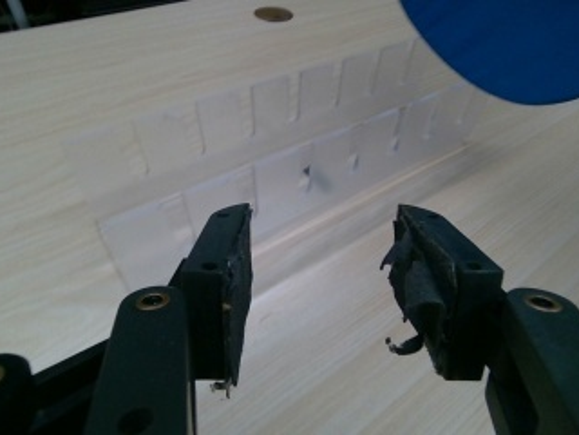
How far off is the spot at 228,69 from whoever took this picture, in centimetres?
39.1cm

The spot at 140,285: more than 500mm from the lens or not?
no

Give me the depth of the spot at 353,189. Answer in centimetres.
28.0cm

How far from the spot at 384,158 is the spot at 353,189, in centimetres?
3.0cm

